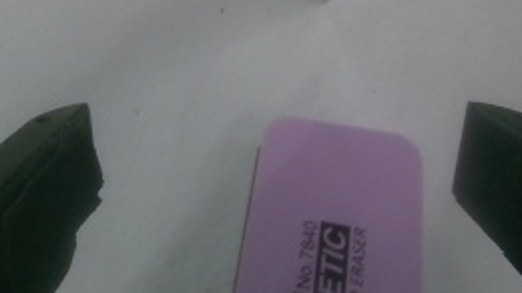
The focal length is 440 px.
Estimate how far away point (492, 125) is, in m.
0.086
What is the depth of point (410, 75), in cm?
18.2
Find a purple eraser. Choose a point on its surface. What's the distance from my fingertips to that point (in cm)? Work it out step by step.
Where the fingertips would meet: pixel (270, 125), depth ≈ 11.4 cm
Purple eraser: pixel (328, 279), depth ≈ 12.1 cm
Forward = object depth - fingertip depth = 12.1 - 11.4 = 0.7 cm
Right of the fingertips ≈ 1.7 cm
Down from the fingertips ≈ 4.3 cm
Distance = √(forward² + right² + down²) = √(0.7² + 1.7² + 4.3²) = 4.7 cm
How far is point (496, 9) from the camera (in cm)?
19.5
